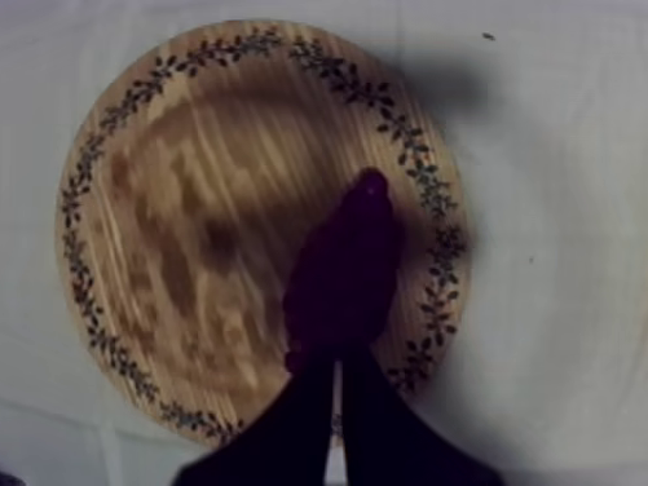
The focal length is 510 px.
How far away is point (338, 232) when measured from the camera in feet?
0.93

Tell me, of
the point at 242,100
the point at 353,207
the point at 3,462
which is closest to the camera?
the point at 353,207

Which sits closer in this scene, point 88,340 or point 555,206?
point 555,206

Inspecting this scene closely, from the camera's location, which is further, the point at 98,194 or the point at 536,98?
the point at 98,194

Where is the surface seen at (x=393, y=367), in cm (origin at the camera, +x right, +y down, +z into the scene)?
(4.5, 8.2, 32.0)

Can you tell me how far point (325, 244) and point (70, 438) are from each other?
30.9 cm

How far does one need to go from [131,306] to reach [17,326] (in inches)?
5.23

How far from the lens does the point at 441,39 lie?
298 millimetres

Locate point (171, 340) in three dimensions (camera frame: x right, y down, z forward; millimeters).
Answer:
(-114, 72, 357)

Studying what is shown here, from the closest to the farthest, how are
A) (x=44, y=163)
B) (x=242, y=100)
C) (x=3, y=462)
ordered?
(x=242, y=100) → (x=44, y=163) → (x=3, y=462)

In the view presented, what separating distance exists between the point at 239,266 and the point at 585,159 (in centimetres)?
24.1

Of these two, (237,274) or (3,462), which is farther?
(3,462)

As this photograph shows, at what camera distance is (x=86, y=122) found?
0.34m

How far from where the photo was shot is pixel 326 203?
32.2 centimetres

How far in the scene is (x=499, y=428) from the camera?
321mm

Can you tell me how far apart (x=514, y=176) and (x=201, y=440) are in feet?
0.96

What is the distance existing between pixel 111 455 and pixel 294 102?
0.33 meters

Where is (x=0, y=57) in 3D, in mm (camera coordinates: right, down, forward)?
(-289, -163, 357)

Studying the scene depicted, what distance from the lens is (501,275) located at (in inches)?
12.17

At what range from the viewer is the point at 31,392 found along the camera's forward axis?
390 mm

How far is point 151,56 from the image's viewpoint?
0.33 meters

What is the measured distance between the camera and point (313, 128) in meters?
0.32

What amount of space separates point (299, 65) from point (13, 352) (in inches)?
13.83
